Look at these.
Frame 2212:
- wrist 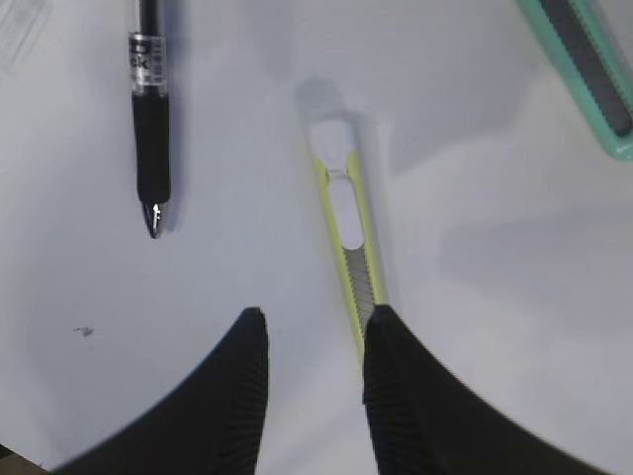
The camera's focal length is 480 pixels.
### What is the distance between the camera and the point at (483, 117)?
Around 6.4 in

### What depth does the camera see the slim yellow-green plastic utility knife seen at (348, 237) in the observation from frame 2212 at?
Around 6.8 in

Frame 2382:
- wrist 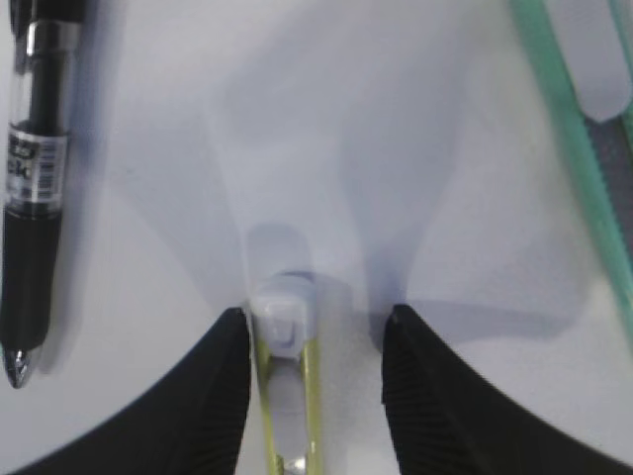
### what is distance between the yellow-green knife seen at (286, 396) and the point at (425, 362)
Around 1.7 in

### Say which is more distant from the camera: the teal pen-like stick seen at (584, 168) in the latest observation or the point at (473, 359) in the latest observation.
The point at (473, 359) in the latest observation

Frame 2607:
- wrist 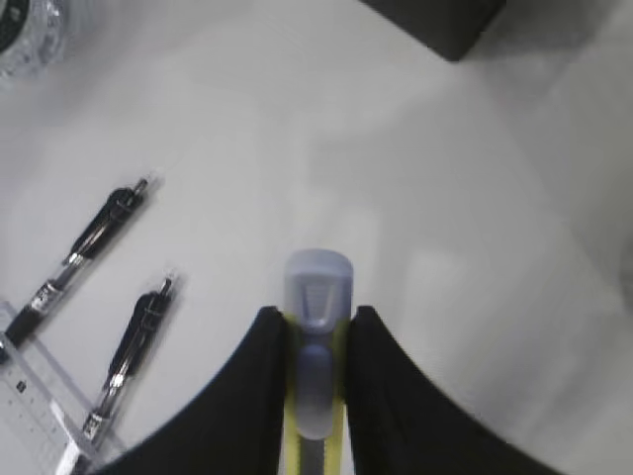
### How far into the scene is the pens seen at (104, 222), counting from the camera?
Around 10.3 in

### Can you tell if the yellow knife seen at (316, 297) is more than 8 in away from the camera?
No

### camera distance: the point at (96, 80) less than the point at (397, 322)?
No

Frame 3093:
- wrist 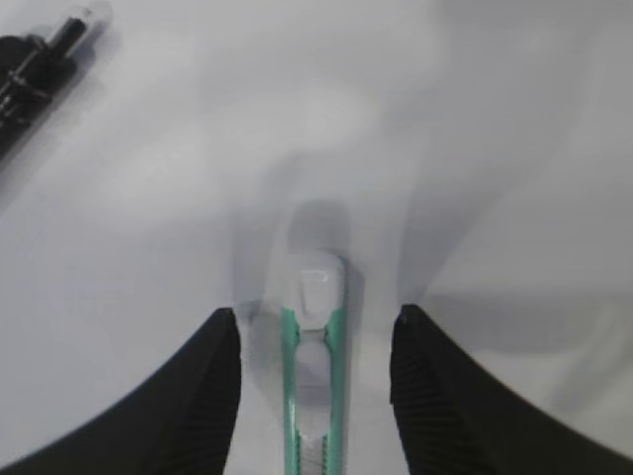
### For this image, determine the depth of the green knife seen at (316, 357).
Around 4.7 in

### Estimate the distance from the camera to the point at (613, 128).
Around 4.8 in

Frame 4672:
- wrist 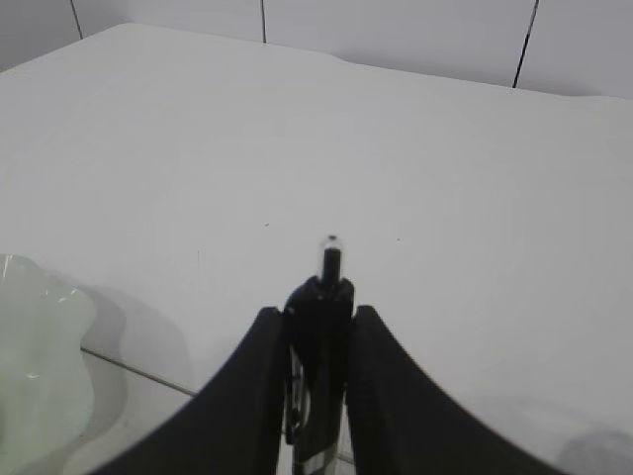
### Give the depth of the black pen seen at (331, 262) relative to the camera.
Around 4.3 in

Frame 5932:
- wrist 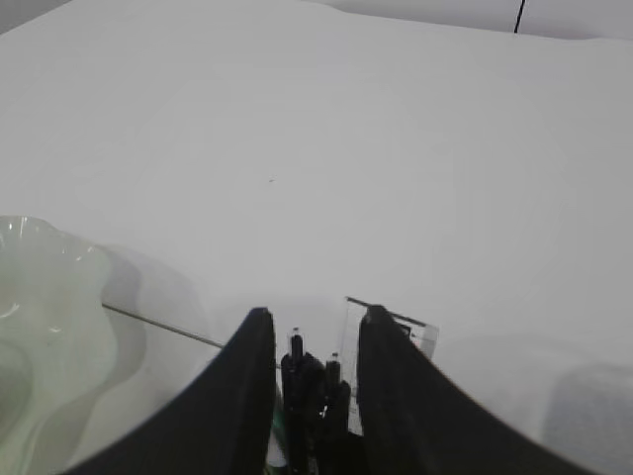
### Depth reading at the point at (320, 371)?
Around 6.4 in

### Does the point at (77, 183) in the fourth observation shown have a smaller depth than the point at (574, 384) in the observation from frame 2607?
Yes

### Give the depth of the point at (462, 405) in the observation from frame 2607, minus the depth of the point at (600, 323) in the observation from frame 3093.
3.3 in

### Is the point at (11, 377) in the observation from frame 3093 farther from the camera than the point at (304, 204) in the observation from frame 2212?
No

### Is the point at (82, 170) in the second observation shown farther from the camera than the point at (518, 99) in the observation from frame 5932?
No

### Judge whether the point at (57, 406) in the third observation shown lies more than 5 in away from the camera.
Yes

